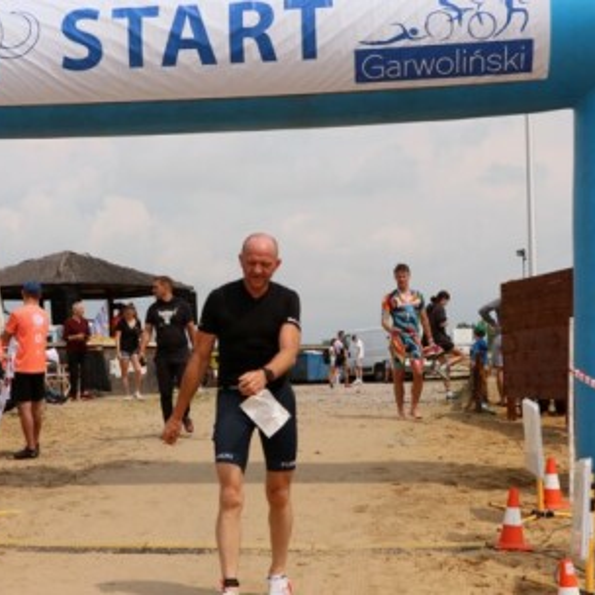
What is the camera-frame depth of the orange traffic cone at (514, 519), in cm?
589.8
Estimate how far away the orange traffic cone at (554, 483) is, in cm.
684.0
